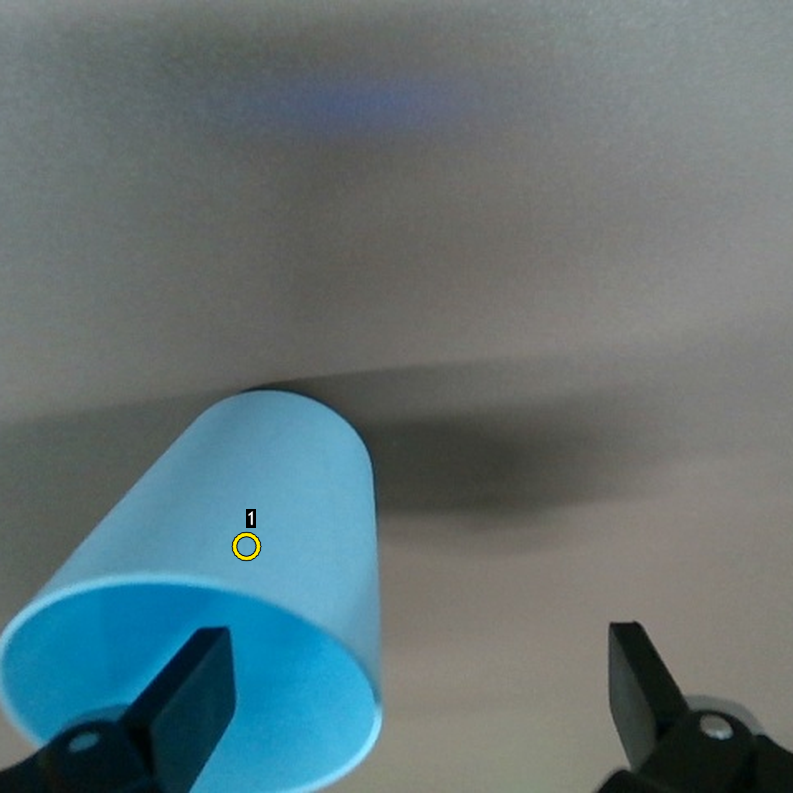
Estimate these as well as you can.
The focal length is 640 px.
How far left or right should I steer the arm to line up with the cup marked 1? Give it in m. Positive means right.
-0.033
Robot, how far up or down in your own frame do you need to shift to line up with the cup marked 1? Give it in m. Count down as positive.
-0.034
